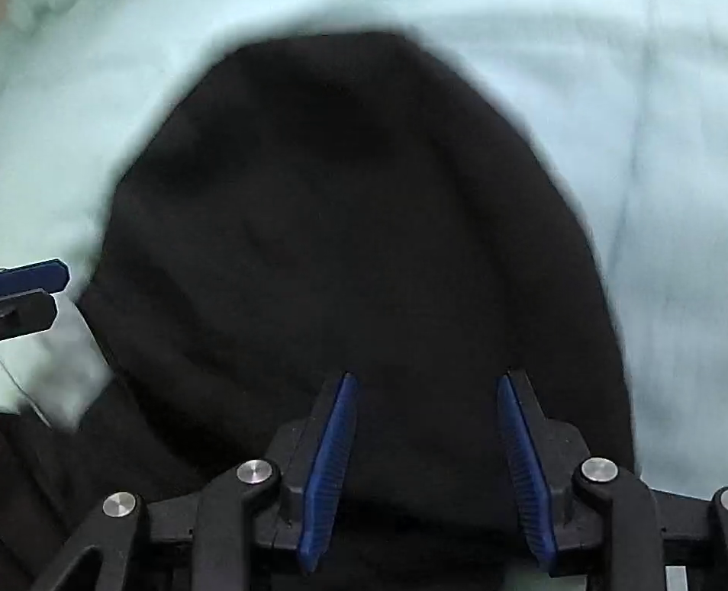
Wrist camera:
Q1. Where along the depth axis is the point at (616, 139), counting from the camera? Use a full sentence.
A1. The camera sees the point at (616, 139) at a depth of 6.4 in.

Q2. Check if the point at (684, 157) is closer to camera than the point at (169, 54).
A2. Yes

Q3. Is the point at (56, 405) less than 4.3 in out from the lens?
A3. No

